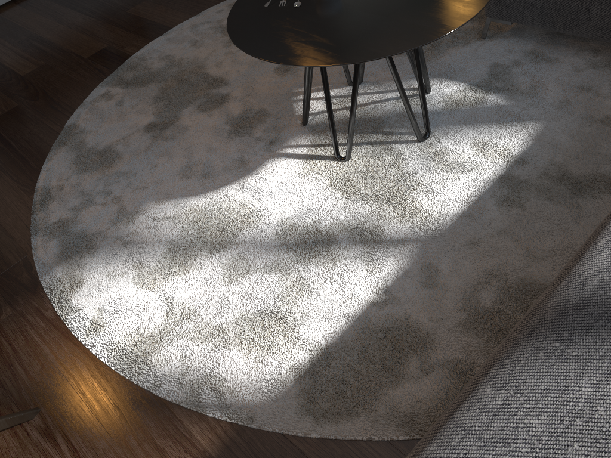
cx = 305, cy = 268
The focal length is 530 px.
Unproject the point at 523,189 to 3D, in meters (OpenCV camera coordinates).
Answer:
(0.67, -0.24, 1.62)

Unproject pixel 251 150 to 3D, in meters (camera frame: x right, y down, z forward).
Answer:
(-0.21, -0.45, 2.02)

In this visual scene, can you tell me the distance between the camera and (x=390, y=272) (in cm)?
151

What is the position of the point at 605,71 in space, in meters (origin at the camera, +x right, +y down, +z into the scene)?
(1.09, -0.72, 1.92)

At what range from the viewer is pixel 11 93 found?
279cm

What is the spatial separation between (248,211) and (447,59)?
3.56ft

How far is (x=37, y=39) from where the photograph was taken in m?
3.20

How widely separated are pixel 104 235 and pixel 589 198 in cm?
158

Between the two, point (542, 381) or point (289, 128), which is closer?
point (542, 381)

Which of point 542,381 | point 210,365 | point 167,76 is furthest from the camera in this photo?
point 167,76

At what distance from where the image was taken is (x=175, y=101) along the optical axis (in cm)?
239

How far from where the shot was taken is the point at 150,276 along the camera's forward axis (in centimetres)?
169

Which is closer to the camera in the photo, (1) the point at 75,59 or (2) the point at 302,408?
(2) the point at 302,408

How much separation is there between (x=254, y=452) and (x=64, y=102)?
2129mm

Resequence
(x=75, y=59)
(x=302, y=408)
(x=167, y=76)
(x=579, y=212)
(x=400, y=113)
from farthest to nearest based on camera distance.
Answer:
(x=75, y=59) → (x=167, y=76) → (x=400, y=113) → (x=579, y=212) → (x=302, y=408)

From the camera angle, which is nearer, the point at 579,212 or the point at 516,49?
the point at 579,212

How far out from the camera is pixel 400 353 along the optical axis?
1342 millimetres

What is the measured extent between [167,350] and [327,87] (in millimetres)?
988

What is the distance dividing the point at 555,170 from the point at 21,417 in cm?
171

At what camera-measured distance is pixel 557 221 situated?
1.51m

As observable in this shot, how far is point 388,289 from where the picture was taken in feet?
4.84

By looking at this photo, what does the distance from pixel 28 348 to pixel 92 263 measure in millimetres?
338

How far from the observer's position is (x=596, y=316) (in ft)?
2.78
